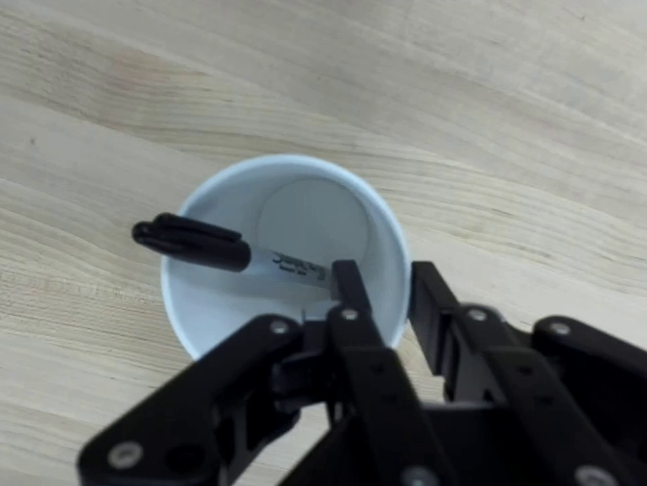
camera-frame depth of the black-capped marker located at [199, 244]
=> Roughly 16.4 centimeters
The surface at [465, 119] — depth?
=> Roughly 28.2 centimeters
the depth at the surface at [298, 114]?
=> Roughly 26.9 centimeters
